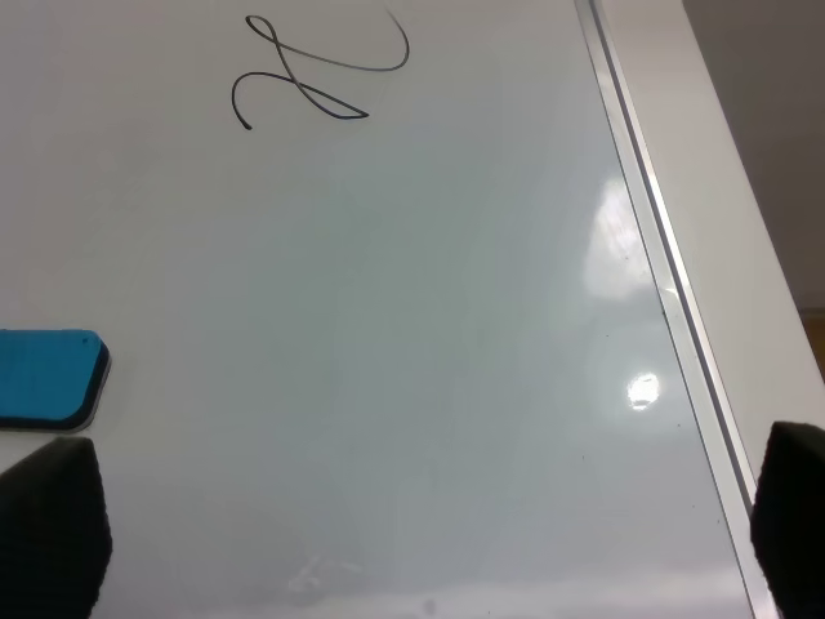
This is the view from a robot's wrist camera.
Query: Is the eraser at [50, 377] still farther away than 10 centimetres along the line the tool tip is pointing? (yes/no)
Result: Yes.
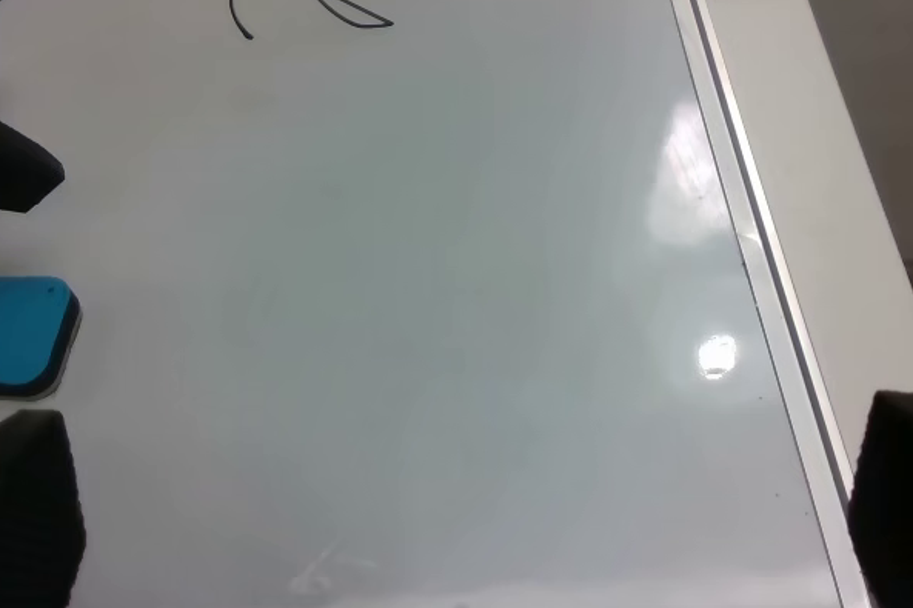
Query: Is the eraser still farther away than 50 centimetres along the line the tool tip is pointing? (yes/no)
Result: No.
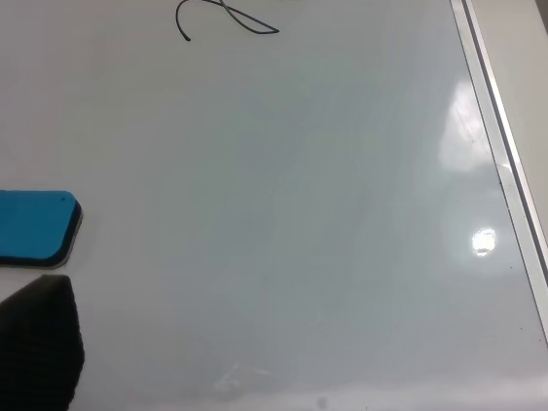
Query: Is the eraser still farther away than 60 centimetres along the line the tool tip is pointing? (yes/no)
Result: No.
